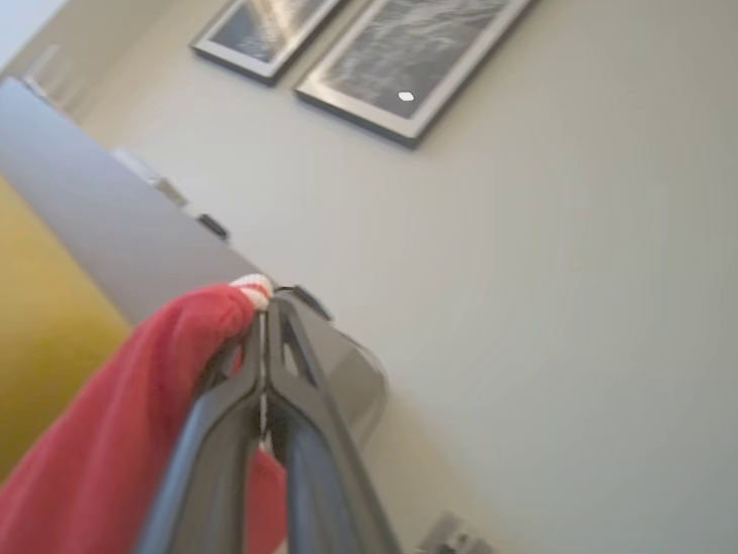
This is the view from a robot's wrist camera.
### Quick one: the surface at (x=365, y=146) or the surface at (x=48, y=67), which is farther out from the camera? Use a full sentence.
Of the surface at (x=48, y=67) and the surface at (x=365, y=146), the one sitting further away is the surface at (x=48, y=67).

### The surface at (x=296, y=269) is how far from the camera? Use a full sentence.
The z-distance from the camera to the surface at (x=296, y=269) is 1.1 m.

### What's the depth to the surface at (x=241, y=147)? Use a full sentence.
The distance between the lens and the surface at (x=241, y=147) is 1.3 m.

